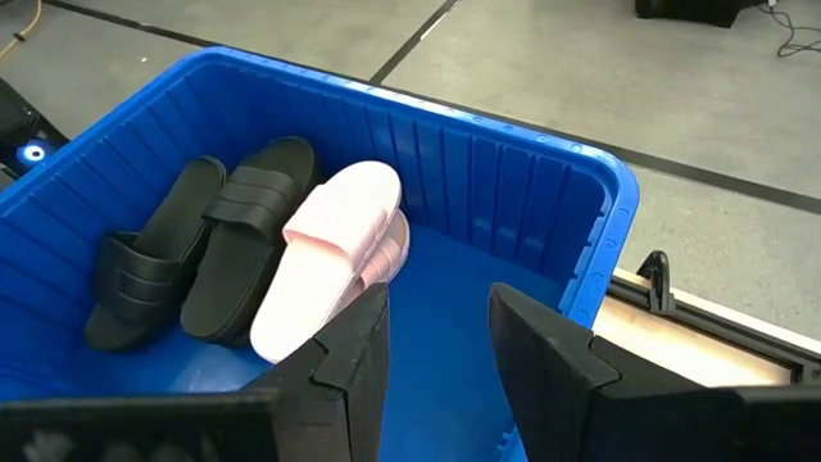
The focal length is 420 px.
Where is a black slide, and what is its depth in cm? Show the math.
Position in the image: (149, 258)
Opposite edges: (114, 349), (177, 178)
Apparent size = sqrt((177 - 114)**2 + (349 - 178)**2) = 182 px
Actual size ~ 22.6 cm
Depth = focal length * actual size / apparent size = 420 * 22.6 / 182 = 52.2 cm
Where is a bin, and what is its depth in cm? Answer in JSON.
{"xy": [520, 199], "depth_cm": 44.0}
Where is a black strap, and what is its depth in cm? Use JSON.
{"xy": [254, 203], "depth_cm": 47.5}
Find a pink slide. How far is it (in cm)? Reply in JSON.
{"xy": [340, 223], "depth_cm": 45.2}
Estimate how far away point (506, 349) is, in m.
0.094
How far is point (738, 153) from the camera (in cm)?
168.2
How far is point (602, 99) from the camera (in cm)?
196.6
